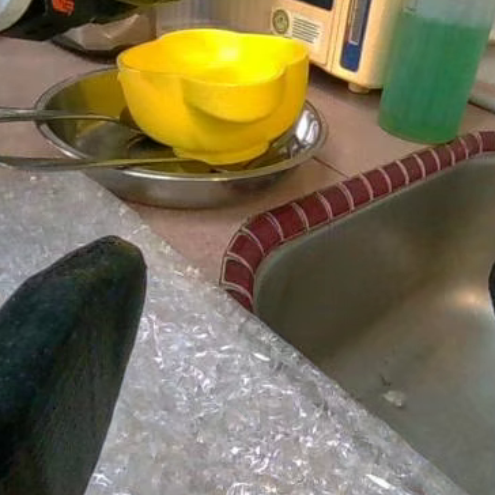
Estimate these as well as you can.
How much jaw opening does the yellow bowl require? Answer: 9.6 cm.
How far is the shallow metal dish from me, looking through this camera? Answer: 32.6 cm.
